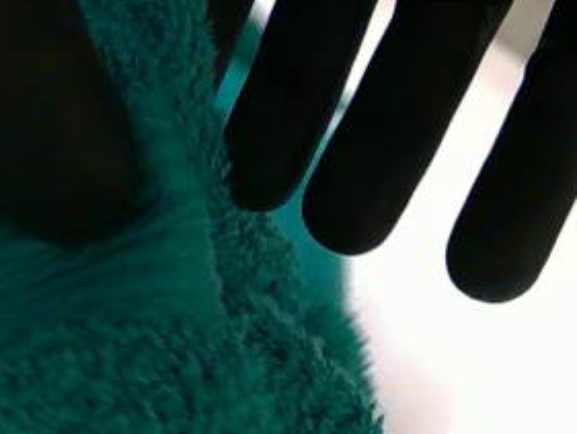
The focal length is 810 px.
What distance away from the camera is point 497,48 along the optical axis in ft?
2.339

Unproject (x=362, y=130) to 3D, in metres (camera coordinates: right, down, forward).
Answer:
(0.012, -0.014, 0.139)

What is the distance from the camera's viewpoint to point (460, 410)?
0.225m

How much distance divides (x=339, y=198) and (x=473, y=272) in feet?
0.083

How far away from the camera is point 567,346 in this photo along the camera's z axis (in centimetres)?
29.1

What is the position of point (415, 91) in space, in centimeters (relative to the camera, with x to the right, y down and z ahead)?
(2.1, -2.0, 13.7)

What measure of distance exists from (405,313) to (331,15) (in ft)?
0.438

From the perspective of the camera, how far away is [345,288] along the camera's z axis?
9.61 inches

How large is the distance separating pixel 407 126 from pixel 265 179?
2.5 centimetres

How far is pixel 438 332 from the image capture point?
0.834 ft

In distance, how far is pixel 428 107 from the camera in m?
0.138

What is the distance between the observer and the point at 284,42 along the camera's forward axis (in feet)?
0.458

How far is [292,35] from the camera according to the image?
0.139 m

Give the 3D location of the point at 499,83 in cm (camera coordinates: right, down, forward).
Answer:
(15.1, -9.5, 59.6)

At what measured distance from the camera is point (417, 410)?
215 millimetres
